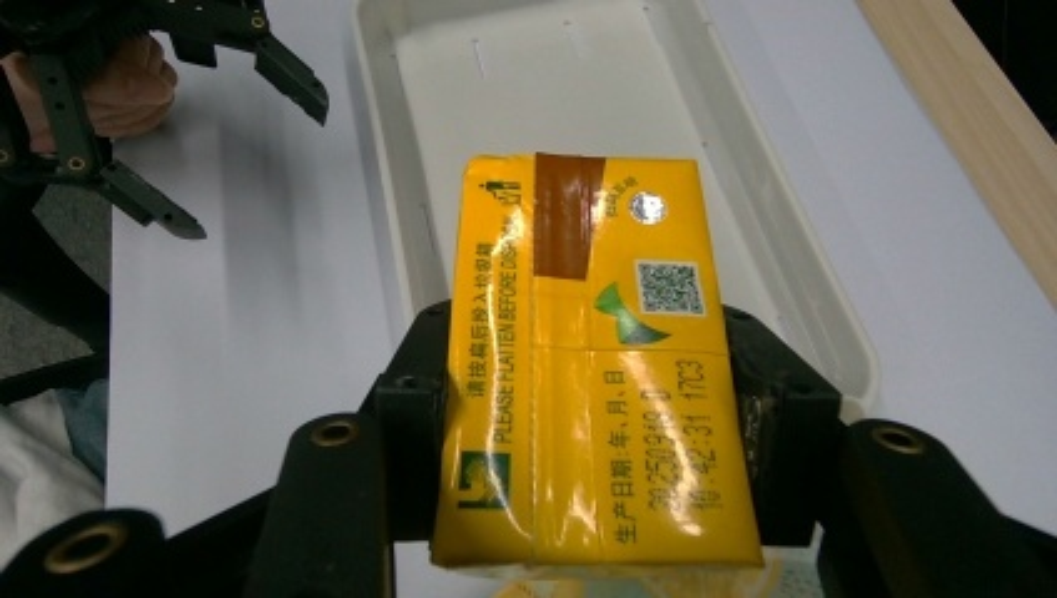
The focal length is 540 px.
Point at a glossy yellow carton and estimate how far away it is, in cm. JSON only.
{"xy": [597, 482], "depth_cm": 7.2}
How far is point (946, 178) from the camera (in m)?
0.313
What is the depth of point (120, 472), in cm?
26.5
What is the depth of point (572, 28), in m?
0.362
